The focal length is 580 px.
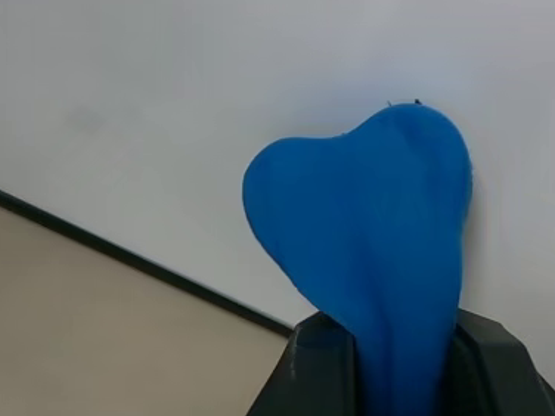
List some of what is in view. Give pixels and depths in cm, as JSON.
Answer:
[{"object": "eraser", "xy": [378, 242], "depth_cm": 8.2}]

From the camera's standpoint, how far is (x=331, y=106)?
100 mm

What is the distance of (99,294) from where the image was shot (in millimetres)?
131

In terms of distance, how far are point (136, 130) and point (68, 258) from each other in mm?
38

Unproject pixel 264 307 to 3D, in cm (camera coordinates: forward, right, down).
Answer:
(13.2, -0.3, 2.3)

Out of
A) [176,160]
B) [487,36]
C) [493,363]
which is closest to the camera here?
[493,363]

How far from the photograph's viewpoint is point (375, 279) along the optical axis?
0.263ft

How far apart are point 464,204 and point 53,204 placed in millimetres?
87

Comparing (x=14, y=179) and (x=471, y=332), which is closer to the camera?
(x=471, y=332)

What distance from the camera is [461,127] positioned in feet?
0.314

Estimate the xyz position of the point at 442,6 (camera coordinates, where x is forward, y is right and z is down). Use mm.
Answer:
(88, 25, -30)

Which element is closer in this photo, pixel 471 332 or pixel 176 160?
pixel 471 332

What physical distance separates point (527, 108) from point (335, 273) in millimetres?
41

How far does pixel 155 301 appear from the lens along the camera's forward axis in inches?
5.24

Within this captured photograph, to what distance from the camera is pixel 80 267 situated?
132 mm

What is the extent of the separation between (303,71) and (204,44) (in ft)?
0.056

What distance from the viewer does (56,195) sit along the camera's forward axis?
127mm

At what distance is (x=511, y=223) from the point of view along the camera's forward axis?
10.1 centimetres
